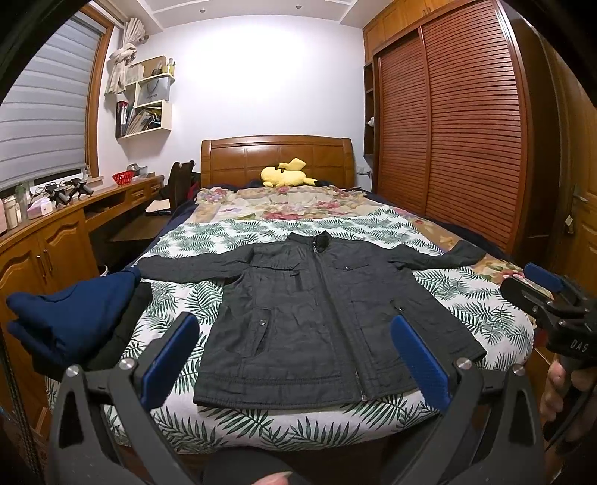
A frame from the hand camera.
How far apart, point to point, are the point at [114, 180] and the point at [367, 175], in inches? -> 99.0 in.
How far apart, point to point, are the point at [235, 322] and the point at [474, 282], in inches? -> 27.2 in.
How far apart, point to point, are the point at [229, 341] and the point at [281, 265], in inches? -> 14.2 in.
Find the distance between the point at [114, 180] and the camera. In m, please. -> 1.456 m.
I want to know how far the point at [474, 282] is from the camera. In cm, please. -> 55.1 cm.
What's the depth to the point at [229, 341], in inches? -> 14.6 in.
